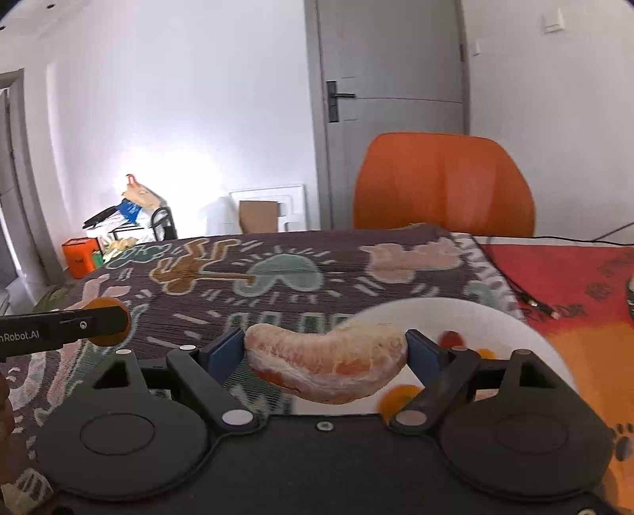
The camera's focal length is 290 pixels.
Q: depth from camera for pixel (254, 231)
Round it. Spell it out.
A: six feet
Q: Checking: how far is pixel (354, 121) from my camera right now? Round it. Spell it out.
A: five feet
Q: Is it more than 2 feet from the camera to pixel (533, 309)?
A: no
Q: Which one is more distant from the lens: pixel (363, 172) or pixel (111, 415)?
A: pixel (363, 172)
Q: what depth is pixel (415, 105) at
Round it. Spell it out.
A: five feet
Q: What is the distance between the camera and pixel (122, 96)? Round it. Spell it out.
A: five feet
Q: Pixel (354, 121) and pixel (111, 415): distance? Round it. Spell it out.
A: five feet
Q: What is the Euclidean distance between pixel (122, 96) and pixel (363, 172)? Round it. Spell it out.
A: six feet
